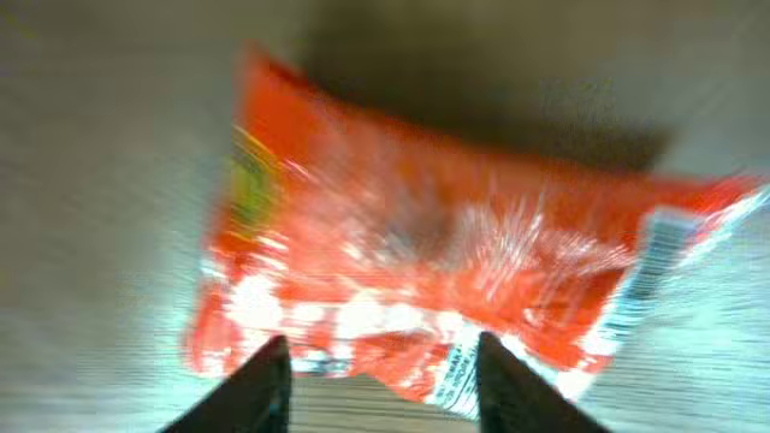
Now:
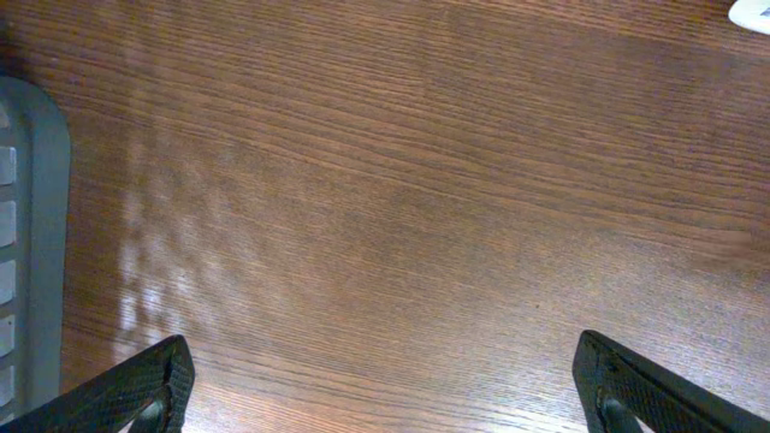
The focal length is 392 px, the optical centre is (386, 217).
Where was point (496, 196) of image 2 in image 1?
[54, 60]
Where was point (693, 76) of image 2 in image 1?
out of view
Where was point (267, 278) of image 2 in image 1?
out of view
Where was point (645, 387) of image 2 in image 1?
on the gripper
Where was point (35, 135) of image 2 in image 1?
out of view
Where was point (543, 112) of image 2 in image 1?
out of view
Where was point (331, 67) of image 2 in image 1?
out of view
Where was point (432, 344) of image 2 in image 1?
[106, 325]
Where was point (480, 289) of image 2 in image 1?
[119, 226]
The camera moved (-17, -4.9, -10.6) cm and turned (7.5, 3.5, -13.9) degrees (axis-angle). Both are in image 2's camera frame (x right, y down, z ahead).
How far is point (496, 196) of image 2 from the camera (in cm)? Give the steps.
Same point in image 1: (54, 60)
Lens distortion: small
With the camera's turn undone = (54, 60) rotated by (-7.5, -3.5, 13.9) degrees = (74, 34)
Disparity in x = 74 - 496 = -422 px
Pixels from centre = 74 - 386 = -312 px
Depth = (focal length * move right - pixels from centre * move ahead) / disparity = (392 * (-17) - (-312) * (-10.6)) / (-422) = (-6664 - 3307.2) / (-422) = -9971.2 / (-422) = 23.6 cm
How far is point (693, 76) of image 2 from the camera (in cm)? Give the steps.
Same point in image 1: out of view, so can't triangulate
Depth by eye: about 20.8 cm
